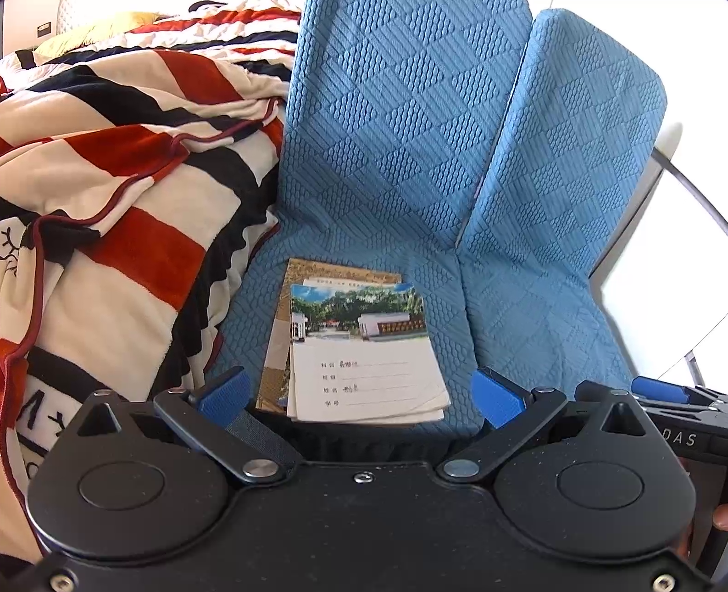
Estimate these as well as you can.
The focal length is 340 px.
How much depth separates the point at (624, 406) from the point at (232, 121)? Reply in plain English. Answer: The depth of the point at (232, 121) exceeds that of the point at (624, 406) by 398 millimeters.
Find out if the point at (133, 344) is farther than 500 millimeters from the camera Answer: no
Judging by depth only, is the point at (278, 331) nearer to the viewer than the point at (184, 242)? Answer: no
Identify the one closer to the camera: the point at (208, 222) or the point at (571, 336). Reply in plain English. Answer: Of the point at (208, 222) and the point at (571, 336), the shallower in depth is the point at (208, 222).
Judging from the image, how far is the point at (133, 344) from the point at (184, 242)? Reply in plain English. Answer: The point at (133, 344) and the point at (184, 242) are 134 millimeters apart.
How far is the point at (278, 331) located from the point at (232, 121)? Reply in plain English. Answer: Going straight from the point at (278, 331) to the point at (232, 121) covers 345 millimeters.
